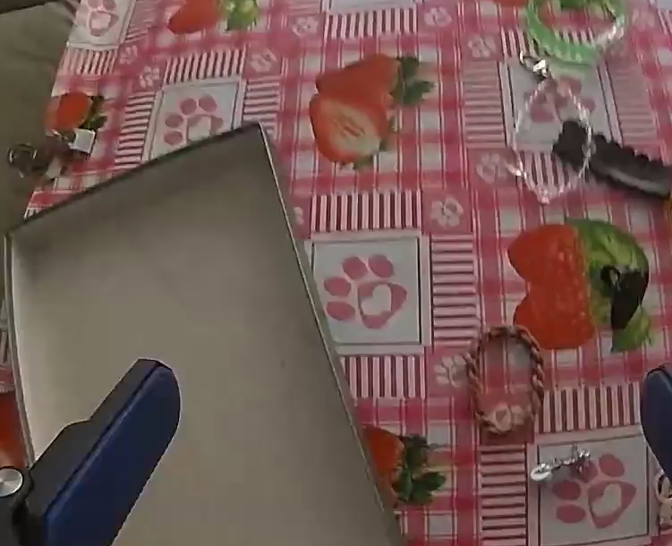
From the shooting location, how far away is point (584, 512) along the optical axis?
0.27 metres

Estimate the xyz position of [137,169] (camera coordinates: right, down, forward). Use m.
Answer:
(-0.131, -0.064, 0.341)

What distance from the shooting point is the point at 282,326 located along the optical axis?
325mm

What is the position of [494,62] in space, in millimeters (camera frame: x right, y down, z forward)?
(107, -143, 346)

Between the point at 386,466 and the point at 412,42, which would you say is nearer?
the point at 386,466

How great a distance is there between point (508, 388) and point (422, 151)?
0.15 meters

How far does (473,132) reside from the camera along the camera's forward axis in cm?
33.6

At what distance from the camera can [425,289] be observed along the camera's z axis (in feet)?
1.04

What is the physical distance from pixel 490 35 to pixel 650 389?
1.047 feet

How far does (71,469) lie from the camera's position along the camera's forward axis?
0.08 m

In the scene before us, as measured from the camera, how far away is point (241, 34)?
1.293 ft

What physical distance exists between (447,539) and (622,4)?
0.39 metres

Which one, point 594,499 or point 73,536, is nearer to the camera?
point 73,536

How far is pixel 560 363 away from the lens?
0.29m

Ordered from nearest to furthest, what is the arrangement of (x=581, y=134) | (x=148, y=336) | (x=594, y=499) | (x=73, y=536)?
(x=73, y=536), (x=594, y=499), (x=581, y=134), (x=148, y=336)

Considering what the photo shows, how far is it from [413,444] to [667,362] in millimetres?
156

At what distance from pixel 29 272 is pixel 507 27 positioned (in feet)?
1.28

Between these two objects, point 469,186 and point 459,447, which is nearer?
point 459,447

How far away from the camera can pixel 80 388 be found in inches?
13.42

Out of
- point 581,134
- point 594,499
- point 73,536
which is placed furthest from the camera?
point 581,134

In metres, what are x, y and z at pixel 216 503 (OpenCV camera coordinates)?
(-0.073, 0.138, 0.306)

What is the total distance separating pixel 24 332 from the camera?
342 millimetres

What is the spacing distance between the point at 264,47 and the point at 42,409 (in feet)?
1.00
